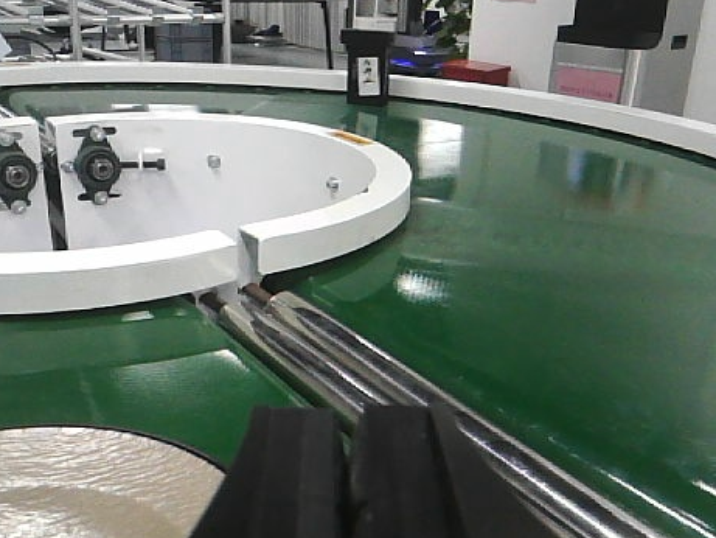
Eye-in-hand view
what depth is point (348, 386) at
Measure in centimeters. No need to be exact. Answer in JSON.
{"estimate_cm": 49}
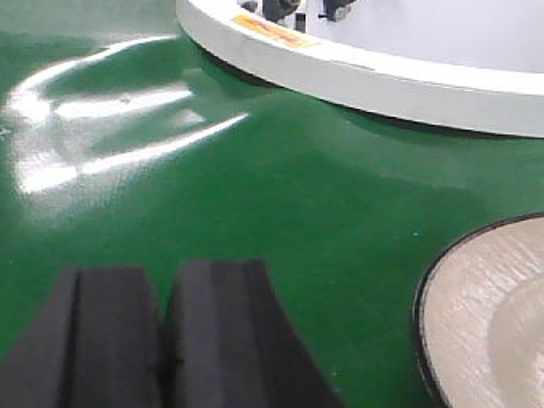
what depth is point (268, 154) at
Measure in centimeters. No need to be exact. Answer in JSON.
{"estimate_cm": 51}
